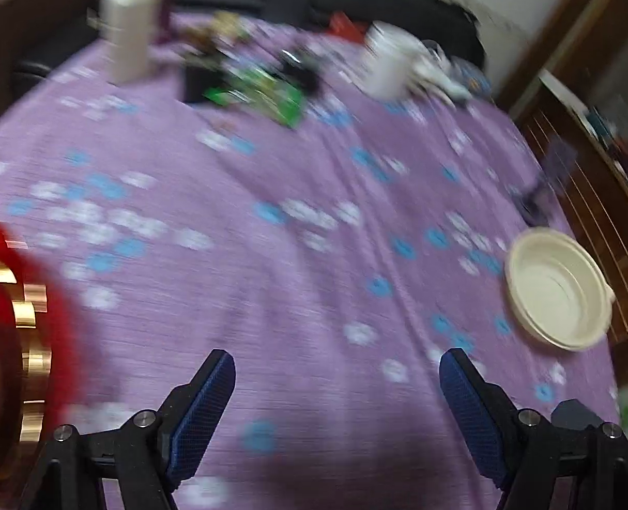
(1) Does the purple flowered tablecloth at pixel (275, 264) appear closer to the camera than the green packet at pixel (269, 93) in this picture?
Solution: yep
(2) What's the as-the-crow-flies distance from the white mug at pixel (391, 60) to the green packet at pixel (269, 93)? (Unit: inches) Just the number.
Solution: 7.4
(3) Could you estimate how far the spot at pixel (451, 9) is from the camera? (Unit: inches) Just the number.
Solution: 42.6
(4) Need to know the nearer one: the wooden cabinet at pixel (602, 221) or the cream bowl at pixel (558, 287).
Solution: cream bowl
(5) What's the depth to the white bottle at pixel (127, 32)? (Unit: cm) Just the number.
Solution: 26.8
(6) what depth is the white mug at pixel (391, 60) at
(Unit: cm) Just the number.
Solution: 38.7
